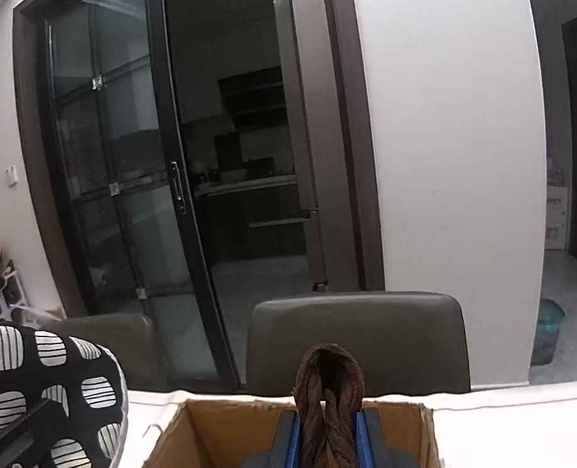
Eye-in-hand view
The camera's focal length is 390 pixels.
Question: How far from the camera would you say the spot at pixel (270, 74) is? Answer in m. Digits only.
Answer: 3.259

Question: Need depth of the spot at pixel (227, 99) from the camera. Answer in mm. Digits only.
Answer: 3414

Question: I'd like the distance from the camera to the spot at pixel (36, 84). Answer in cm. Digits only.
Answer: 152.9

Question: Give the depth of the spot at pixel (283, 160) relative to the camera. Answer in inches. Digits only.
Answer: 141.3

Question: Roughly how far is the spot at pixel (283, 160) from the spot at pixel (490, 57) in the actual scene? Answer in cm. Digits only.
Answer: 263.5

